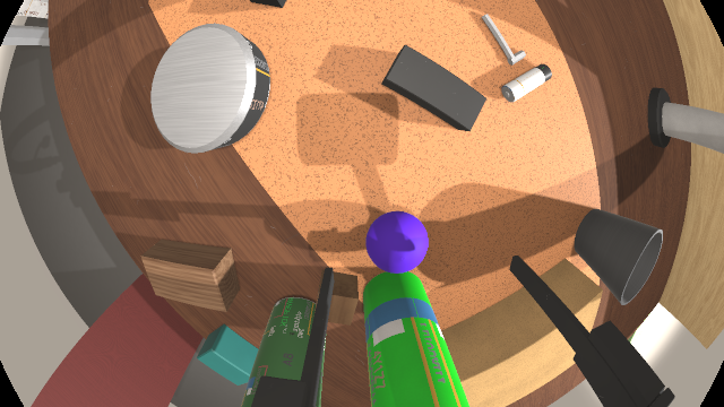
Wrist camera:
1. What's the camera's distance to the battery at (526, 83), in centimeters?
13.8 cm
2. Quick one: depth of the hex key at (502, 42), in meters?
0.135 m
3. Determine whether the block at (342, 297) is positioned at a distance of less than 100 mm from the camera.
no
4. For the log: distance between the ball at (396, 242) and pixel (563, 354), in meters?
0.266 m
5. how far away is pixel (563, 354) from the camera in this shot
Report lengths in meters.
0.178 m
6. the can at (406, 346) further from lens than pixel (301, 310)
no
